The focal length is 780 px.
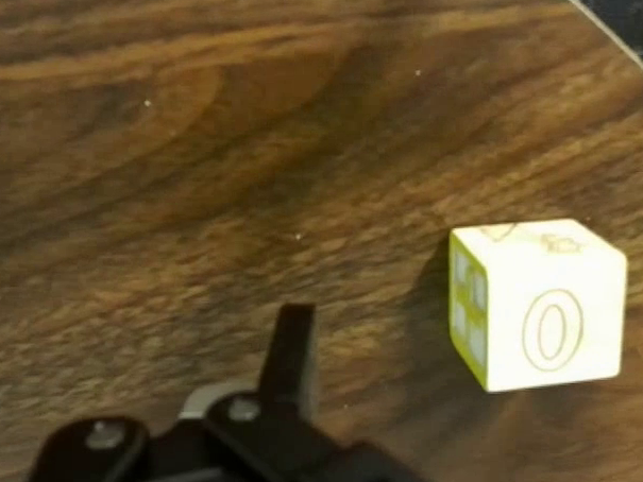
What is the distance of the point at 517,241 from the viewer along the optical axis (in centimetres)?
17.1

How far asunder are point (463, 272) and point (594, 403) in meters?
0.065

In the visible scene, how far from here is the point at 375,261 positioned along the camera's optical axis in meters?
0.183

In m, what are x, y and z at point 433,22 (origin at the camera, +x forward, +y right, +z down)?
(0.164, 0.024, -0.047)

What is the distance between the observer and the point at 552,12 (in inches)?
6.54

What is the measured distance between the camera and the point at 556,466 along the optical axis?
0.213 m

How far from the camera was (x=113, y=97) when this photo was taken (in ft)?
0.534

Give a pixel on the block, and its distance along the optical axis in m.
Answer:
(554, 310), 0.160 m

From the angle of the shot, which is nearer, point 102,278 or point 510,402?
point 102,278

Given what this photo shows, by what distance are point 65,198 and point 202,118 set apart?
0.110 ft

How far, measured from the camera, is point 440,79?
0.169 metres

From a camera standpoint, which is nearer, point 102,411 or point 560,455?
point 102,411

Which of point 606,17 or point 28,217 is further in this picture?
point 606,17

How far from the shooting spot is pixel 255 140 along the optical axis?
0.556 feet

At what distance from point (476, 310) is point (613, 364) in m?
0.032

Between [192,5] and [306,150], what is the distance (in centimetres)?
3.8

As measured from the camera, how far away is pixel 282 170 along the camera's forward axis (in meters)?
0.173

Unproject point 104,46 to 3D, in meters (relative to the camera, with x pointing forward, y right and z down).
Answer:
(0.159, -0.043, -0.039)
